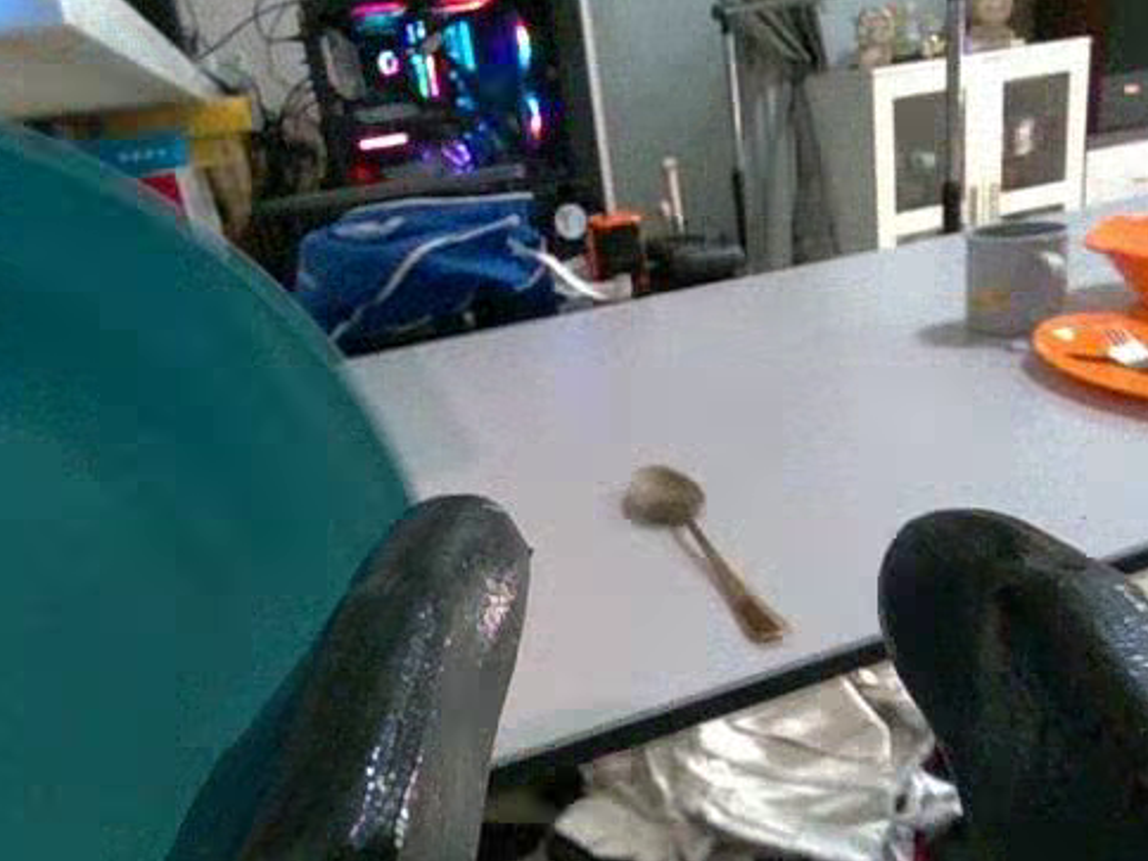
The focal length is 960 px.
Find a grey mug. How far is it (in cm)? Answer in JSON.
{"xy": [1016, 271], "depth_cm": 73.3}
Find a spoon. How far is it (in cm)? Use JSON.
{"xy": [698, 539], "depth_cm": 49.7}
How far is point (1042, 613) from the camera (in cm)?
7.4
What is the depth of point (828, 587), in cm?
44.3
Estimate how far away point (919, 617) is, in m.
0.09
